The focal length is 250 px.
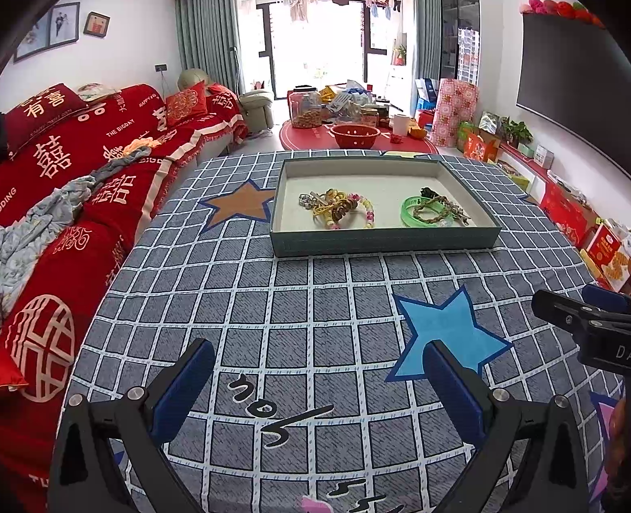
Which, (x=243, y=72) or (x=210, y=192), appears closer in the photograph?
(x=210, y=192)

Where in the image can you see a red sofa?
[72, 174]

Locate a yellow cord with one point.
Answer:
(323, 209)

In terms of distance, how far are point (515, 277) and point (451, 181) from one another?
0.207m

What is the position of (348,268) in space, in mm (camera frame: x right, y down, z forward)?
(35, 12, 259)

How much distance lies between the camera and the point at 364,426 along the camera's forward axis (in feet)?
0.480

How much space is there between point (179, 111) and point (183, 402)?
231.5 centimetres

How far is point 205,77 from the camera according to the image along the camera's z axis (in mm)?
2133

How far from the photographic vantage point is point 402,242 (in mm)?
266

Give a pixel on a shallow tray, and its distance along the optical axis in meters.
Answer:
(385, 245), 0.269 meters

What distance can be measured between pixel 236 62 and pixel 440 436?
11.754ft

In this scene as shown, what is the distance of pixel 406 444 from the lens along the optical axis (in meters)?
0.132

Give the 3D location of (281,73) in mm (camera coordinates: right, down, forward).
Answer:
(-634, -3390, 3666)

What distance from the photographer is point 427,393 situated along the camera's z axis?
16.0cm

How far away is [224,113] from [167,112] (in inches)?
21.46

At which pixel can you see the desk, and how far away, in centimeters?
(315, 316), 22.0 centimeters

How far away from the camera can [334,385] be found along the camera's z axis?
0.565 feet

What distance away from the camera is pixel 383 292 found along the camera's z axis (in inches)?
9.31

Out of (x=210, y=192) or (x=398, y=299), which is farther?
(x=210, y=192)

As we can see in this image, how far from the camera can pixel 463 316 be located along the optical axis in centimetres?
20.7

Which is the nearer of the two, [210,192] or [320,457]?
[320,457]
